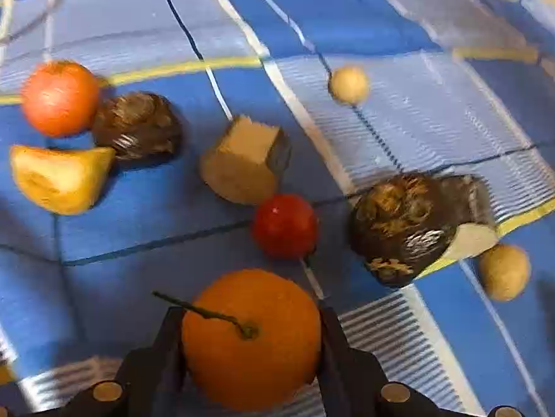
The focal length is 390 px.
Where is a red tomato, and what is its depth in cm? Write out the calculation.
Location: (283, 225)
Edges: (251, 227), (318, 227)
Apparent span = 318 - 251 = 67 px
True span ≈ 2.6 cm
Distance = focal length · true span / apparent span = 390 · 2.6 / 67 = 15.1 cm
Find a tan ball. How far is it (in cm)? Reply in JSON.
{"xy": [504, 271], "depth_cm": 14.9}
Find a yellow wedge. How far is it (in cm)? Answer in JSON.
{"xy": [62, 175], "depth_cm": 13.8}
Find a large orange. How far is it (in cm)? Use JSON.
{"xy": [252, 337], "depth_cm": 9.7}
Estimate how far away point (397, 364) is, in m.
0.139
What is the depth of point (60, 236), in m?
0.148
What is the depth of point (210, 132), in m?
0.193
